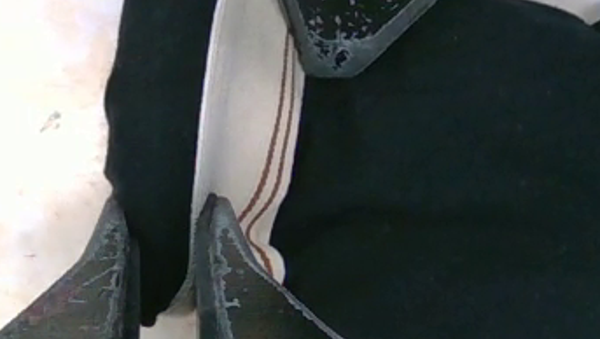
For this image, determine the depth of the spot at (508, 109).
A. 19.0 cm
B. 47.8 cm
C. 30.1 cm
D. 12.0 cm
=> A. 19.0 cm
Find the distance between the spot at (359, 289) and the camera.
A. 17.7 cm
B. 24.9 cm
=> A. 17.7 cm
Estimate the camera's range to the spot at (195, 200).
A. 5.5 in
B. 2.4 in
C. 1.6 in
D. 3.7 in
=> A. 5.5 in
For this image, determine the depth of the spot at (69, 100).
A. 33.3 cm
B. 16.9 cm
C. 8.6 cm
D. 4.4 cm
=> B. 16.9 cm
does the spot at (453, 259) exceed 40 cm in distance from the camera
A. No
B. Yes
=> A. No
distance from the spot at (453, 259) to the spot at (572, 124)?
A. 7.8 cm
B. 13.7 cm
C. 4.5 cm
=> C. 4.5 cm
